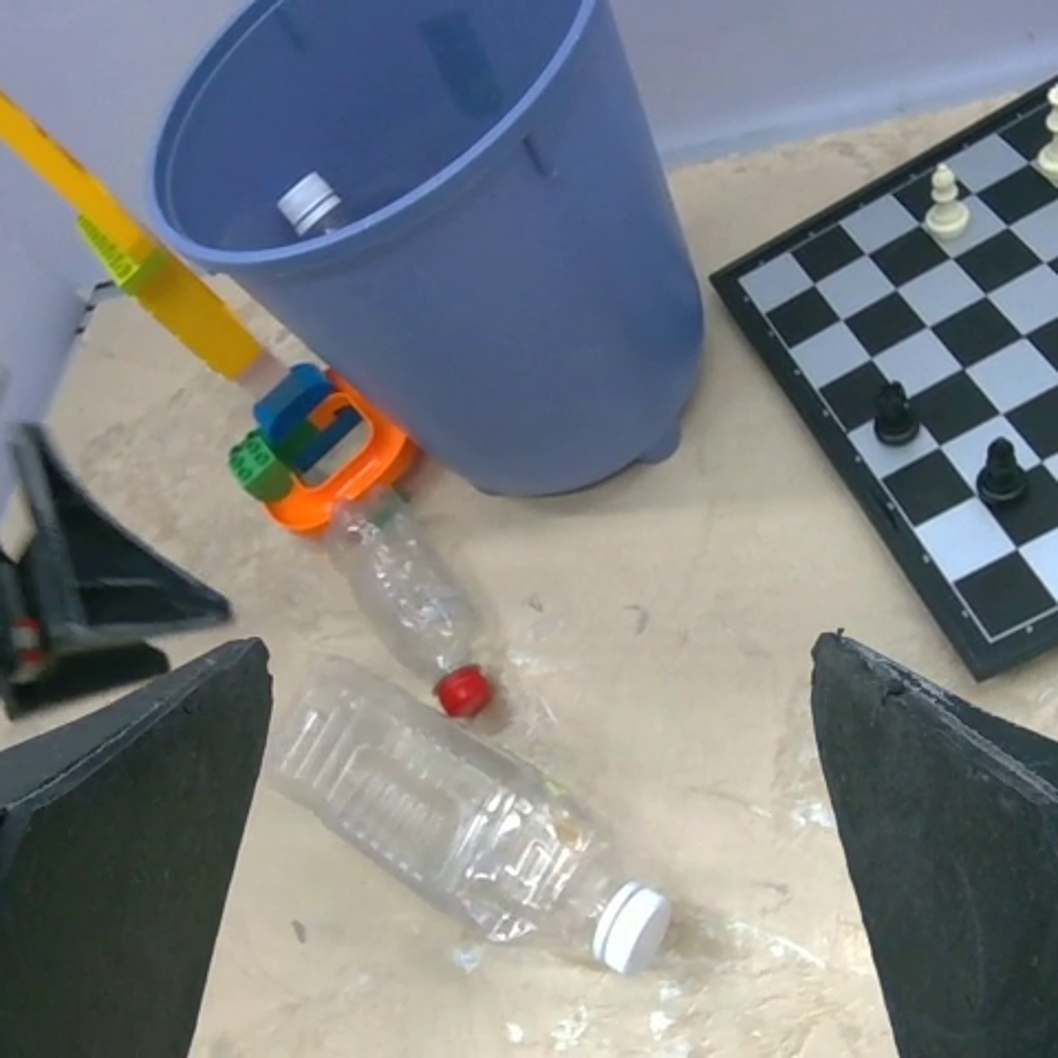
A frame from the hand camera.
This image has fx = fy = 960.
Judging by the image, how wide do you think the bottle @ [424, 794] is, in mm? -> I'd say 80 millimetres.
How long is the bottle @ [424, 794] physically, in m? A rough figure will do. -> 0.23 metres.
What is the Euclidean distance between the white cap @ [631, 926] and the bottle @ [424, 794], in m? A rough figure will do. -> The distance is about 0.12 metres.
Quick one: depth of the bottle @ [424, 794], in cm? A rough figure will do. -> Looks like 48 centimetres.
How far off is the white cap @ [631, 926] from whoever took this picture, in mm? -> 430 millimetres, roughly.
